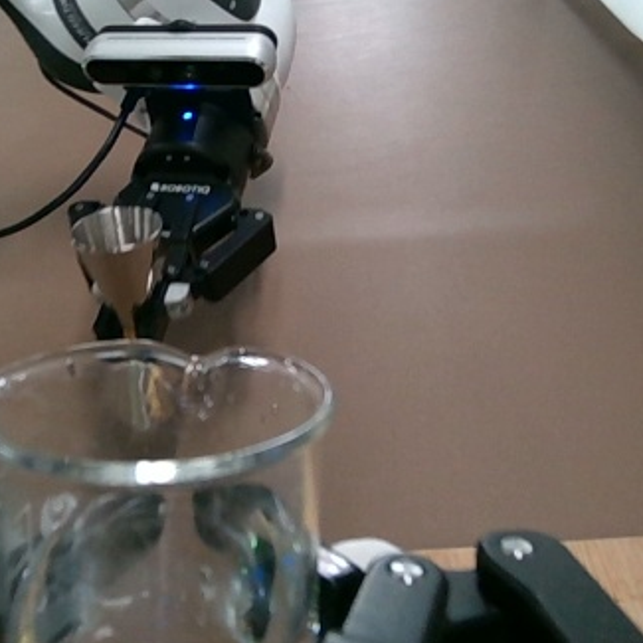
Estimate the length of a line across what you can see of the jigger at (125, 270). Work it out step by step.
Actual size ≈ 4.1 cm
Endpoints: (79, 261), (151, 275)
Size in pixels = √((151 - 79)² + (275 - 261)²) = 73 px
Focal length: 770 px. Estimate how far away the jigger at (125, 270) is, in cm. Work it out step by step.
Distance from the camera = focal length × actual size / size in pixels = 770 × 4.1 / 73 = 43.2 cm
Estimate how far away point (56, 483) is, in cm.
10.0
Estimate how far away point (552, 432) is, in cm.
43.5
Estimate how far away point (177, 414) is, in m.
0.135
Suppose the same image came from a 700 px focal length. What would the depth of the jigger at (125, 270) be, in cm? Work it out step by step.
Distance from the camera = focal length × actual size / size in pixels = 700 × 4.1 / 73 = 39.3 cm
